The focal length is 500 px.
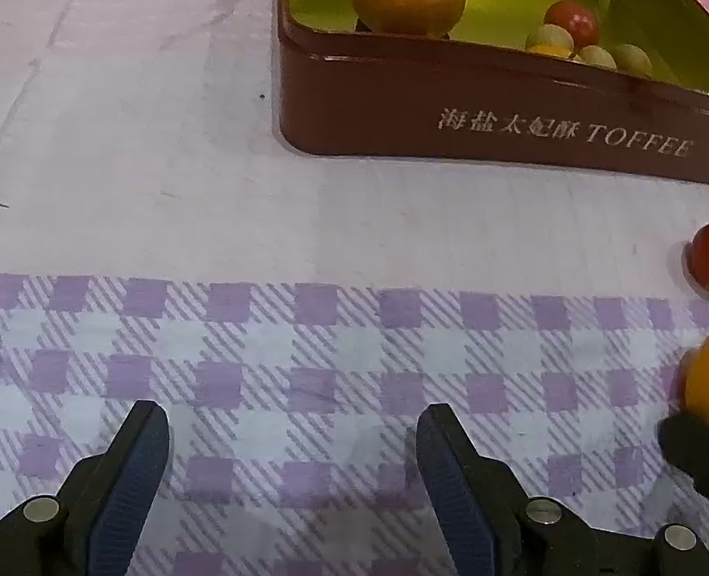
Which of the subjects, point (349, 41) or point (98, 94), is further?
point (98, 94)

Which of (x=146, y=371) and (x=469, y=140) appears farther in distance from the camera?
(x=469, y=140)

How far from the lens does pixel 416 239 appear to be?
162mm

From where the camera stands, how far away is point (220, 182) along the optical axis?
0.535ft

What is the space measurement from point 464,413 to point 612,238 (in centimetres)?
9.4

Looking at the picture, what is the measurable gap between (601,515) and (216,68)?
0.218m

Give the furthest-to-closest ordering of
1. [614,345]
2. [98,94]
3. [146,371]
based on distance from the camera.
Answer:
1. [98,94]
2. [614,345]
3. [146,371]

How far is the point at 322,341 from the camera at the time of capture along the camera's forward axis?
0.142 metres

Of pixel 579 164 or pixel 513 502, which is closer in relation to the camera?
pixel 513 502

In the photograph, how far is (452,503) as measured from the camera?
0.091 meters

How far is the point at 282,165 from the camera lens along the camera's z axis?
0.169 m

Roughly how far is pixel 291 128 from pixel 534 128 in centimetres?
8.8

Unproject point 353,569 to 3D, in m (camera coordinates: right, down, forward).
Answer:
(0.002, 0.072, 0.115)

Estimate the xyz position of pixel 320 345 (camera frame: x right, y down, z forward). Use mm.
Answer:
(-10, 16, 141)

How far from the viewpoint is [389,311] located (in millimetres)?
149

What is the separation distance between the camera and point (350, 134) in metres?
0.166

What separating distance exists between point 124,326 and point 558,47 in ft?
0.631

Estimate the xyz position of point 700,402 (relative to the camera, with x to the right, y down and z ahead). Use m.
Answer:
(0.112, 0.036, 0.130)

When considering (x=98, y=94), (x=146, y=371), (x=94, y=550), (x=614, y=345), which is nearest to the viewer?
(x=94, y=550)

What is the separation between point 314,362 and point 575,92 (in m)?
0.125

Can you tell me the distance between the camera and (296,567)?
0.113 m

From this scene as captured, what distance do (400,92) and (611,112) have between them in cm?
8.2

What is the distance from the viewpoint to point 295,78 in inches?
5.81
